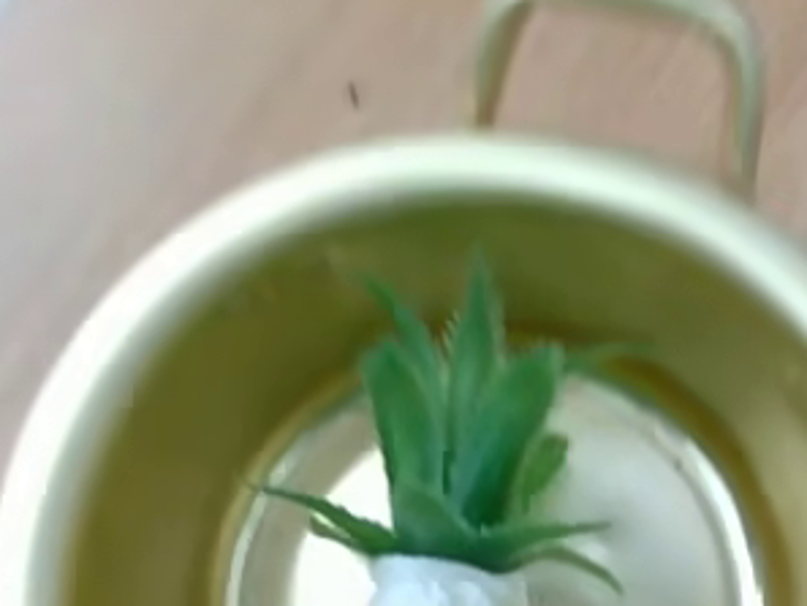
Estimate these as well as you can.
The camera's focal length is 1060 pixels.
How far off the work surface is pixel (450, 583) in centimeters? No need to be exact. Its height is 5 centimetres.
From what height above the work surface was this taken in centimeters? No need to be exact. It's 25 centimetres up.
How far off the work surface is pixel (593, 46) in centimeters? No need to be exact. Its height is 0 centimetres.
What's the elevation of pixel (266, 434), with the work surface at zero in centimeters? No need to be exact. Its height is 2 centimetres.
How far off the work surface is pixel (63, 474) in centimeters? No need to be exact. Its height is 7 centimetres.
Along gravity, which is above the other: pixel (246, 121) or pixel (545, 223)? It's pixel (545, 223).
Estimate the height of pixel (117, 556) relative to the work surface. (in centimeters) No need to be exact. It's 5 centimetres up.
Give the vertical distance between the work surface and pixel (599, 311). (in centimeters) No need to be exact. Its height is 4 centimetres.
